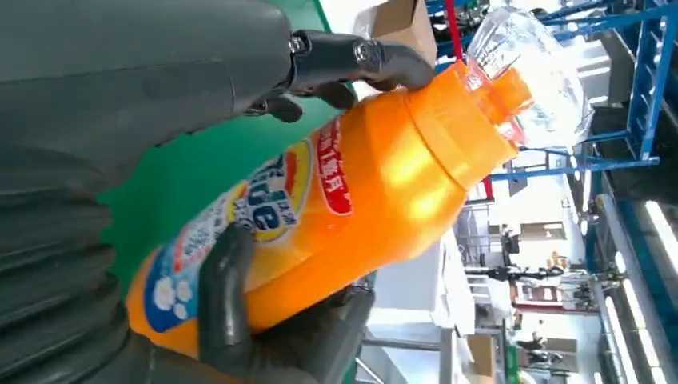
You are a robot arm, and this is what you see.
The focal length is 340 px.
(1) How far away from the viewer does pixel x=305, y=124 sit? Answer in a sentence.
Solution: In camera coordinates, pixel x=305, y=124 has a depth of 61.7 cm.
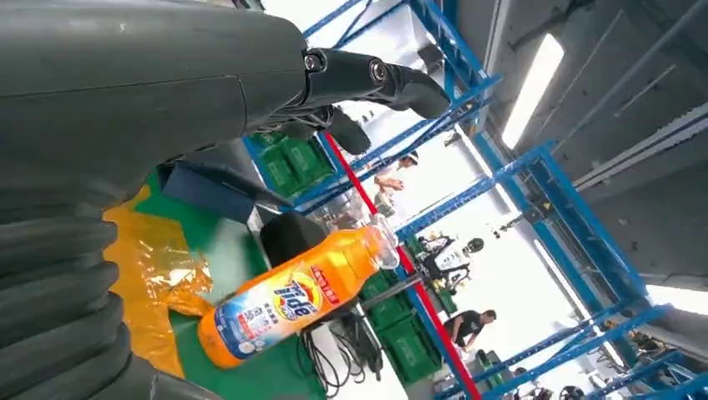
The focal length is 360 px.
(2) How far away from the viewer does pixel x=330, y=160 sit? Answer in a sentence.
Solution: In camera coordinates, pixel x=330, y=160 has a depth of 279.8 cm.
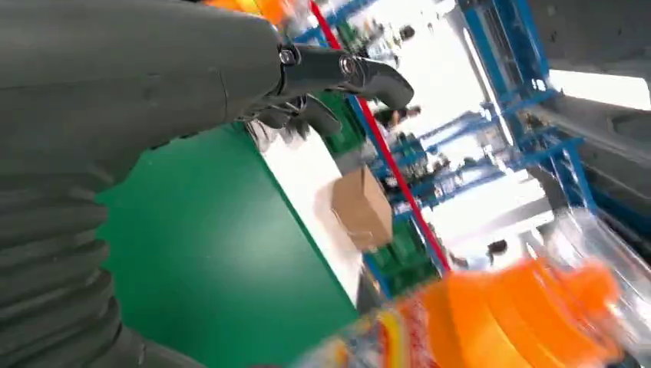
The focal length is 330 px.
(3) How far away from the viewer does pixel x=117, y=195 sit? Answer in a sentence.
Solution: In camera coordinates, pixel x=117, y=195 has a depth of 41.7 cm.
